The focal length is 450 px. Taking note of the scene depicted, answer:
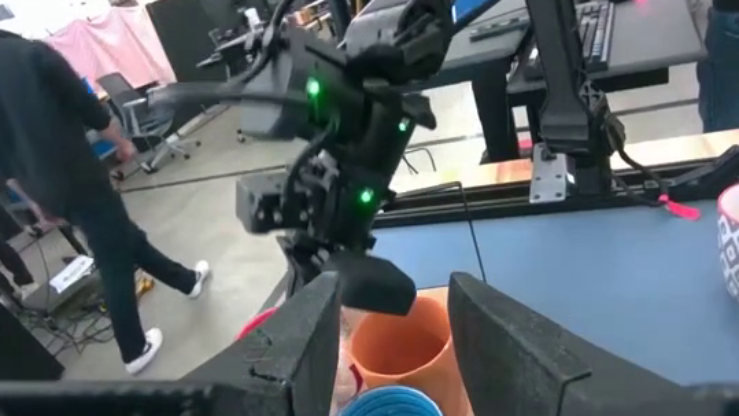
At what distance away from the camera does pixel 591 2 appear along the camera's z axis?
1262mm

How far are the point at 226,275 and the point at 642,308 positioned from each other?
2.34 m

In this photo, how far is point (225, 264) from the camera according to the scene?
103.63 inches

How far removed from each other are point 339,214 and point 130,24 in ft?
17.86

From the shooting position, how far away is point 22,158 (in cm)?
165.1

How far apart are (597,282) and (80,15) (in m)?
5.66

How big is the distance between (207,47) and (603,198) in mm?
5062

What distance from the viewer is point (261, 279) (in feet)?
7.77

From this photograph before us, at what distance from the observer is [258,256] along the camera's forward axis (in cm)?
258.2

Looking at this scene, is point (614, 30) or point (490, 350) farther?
point (614, 30)

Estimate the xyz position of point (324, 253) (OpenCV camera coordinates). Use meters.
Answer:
(-0.035, 0.035, 0.341)

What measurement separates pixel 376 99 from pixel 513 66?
790 millimetres

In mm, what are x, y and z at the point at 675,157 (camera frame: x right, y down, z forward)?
(449, -74, 663)

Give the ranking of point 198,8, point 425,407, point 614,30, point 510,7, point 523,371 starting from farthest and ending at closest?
point 198,8
point 510,7
point 614,30
point 425,407
point 523,371

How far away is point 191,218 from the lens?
341.4 cm

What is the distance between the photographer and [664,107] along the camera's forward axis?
2595 mm

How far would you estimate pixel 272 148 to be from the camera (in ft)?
13.52

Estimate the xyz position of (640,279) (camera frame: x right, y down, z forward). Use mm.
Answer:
(303, 80, 502)

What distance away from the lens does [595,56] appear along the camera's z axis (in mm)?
903

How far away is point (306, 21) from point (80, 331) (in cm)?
344.0

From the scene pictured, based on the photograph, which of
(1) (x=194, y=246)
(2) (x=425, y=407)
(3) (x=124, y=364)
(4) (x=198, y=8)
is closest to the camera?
(2) (x=425, y=407)

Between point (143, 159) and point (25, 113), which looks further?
point (143, 159)
